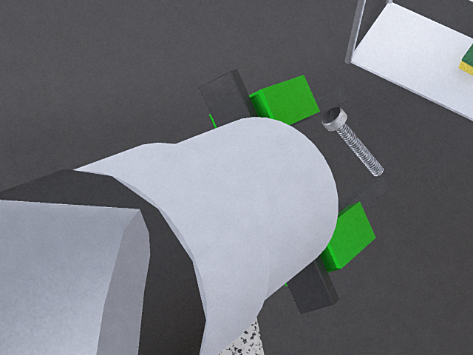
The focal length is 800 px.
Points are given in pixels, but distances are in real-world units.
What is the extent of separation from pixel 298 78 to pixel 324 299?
9.1 centimetres

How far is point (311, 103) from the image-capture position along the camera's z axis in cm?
33.4

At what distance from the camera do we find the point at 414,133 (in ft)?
4.898

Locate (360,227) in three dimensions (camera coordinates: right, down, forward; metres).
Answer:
(0.051, 0.021, 0.332)

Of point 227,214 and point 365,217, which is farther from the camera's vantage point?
point 365,217

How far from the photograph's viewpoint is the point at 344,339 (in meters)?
1.282

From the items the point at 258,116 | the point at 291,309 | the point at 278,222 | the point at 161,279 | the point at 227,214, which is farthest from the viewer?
the point at 291,309

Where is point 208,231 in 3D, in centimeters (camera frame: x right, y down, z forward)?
(-0.7, 1.5, 21.5)

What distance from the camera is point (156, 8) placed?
1.636m

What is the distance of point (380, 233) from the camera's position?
1383 millimetres

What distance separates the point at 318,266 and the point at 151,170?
4.19 inches

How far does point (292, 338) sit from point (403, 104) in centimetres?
51.8

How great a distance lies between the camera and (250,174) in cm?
25.2

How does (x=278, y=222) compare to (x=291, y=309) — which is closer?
(x=278, y=222)

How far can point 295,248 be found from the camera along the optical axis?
26.3cm

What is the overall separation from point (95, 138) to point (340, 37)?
1.737 ft

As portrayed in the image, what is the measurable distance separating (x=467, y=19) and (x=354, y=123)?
36.5 centimetres

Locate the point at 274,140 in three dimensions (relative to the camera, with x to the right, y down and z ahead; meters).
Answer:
(0.013, -0.013, 0.277)

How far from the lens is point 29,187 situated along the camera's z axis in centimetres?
20.0

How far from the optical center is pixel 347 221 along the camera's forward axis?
1.065 ft

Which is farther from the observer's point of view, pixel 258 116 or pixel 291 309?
pixel 291 309

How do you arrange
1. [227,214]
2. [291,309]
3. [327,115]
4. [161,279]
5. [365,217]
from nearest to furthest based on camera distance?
[161,279] → [227,214] → [365,217] → [327,115] → [291,309]

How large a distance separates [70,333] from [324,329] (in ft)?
3.919
